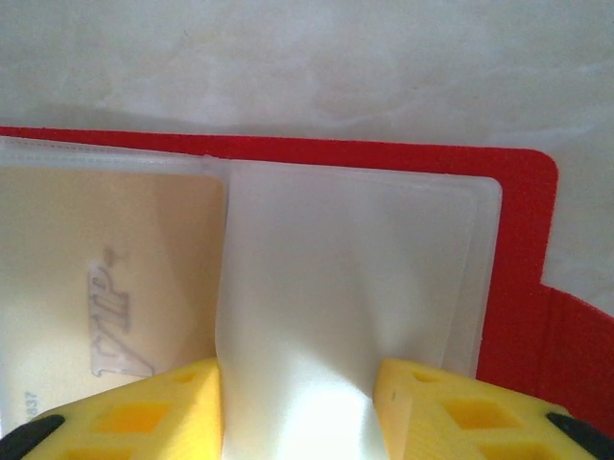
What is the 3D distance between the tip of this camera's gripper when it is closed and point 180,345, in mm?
33

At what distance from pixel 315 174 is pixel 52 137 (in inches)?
3.00

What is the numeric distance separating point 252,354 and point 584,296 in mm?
76

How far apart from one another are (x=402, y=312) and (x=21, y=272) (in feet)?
0.32

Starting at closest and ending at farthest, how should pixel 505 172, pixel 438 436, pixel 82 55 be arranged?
pixel 438 436 → pixel 505 172 → pixel 82 55

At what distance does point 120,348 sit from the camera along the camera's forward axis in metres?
0.10

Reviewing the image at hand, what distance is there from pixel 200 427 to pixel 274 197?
4.8cm

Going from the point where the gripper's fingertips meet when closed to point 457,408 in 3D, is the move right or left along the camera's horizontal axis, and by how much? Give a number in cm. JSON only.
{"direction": "right", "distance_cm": 2.7}

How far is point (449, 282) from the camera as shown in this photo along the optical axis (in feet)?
0.27

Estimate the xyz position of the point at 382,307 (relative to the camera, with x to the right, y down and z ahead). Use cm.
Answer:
(1.7, 1.6, 8.5)

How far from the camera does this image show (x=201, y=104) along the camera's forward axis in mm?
96

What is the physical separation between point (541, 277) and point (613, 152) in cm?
3.0

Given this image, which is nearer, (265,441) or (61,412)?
(61,412)

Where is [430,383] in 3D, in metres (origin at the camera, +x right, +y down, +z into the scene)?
(0.024, 0.030, 0.075)

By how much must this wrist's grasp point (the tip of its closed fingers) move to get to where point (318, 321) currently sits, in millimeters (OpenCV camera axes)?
(2, -15, -7)

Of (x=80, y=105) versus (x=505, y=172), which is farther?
(x=80, y=105)

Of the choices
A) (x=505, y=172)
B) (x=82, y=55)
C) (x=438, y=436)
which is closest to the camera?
(x=438, y=436)

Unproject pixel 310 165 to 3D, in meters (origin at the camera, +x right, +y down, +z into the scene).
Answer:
(0.001, -0.016, 0.087)

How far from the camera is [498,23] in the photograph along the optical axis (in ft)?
0.26

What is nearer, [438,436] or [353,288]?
[438,436]

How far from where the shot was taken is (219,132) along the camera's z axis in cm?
9.6

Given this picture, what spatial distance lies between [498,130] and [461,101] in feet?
0.03

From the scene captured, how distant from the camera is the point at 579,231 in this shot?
82 millimetres

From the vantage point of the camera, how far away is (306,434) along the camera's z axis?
91 mm

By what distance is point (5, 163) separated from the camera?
0.10 meters

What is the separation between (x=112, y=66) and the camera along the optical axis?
100 mm
